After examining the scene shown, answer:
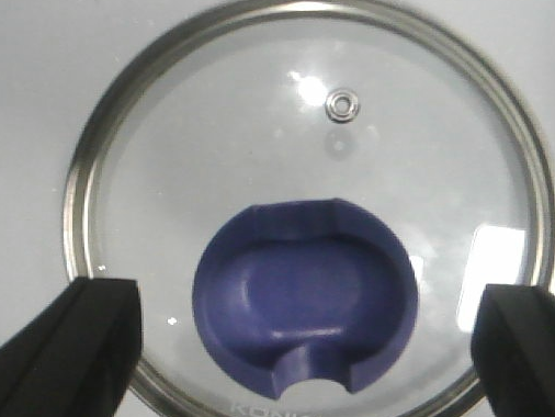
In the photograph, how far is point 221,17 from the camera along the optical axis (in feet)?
0.567

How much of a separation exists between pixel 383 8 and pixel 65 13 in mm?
102

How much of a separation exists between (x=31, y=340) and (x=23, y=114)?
118 mm

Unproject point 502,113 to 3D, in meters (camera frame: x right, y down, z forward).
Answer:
(0.074, -0.031, 0.175)

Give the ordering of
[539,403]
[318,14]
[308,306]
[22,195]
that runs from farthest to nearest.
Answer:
[22,195] → [318,14] → [308,306] → [539,403]

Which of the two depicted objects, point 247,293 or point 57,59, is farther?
point 57,59

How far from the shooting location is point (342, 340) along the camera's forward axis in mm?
148

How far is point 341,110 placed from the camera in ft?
0.584

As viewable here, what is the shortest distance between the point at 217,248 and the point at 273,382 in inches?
1.55

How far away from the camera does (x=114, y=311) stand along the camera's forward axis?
0.101 m

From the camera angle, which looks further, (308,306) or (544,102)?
(544,102)

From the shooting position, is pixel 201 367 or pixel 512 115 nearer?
pixel 512 115

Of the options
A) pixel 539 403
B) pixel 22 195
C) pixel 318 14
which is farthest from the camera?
pixel 22 195

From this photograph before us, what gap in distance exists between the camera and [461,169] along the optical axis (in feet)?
0.602

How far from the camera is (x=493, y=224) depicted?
188mm

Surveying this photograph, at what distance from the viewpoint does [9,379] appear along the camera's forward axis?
0.084m

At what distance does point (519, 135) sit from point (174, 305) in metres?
0.137

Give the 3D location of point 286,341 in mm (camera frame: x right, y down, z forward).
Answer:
(3, 36, 148)

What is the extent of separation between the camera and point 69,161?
0.193m

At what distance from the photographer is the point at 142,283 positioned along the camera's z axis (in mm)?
205

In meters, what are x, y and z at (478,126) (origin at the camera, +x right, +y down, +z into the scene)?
(0.068, -0.027, 0.179)

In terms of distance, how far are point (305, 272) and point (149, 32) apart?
3.75 inches

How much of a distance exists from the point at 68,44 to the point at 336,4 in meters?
0.088
